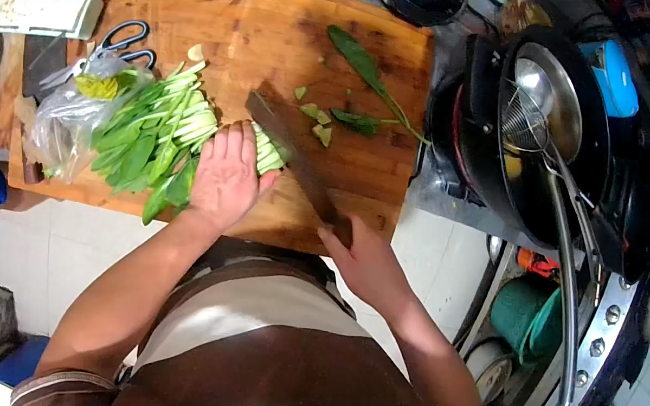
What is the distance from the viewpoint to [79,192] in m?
0.42

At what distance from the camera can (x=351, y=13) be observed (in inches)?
18.17

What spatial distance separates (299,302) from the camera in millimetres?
326

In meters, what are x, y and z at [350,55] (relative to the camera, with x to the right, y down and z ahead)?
(0.049, -0.219, 0.467)

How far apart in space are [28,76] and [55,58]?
60mm

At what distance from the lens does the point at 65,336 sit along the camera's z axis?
221mm

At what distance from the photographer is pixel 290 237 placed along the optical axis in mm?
507

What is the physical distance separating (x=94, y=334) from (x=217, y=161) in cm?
25.6

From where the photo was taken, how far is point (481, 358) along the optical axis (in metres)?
1.29

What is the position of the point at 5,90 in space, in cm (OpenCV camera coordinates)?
(-51.5, -21.2, 34.4)

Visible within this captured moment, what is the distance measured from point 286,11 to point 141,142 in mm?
290

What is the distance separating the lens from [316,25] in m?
0.46

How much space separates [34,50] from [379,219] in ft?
2.08

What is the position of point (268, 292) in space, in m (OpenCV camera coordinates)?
(-0.057, 0.093, 0.335)

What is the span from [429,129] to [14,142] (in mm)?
696

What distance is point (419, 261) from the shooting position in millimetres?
1508

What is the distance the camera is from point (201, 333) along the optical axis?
0.29m
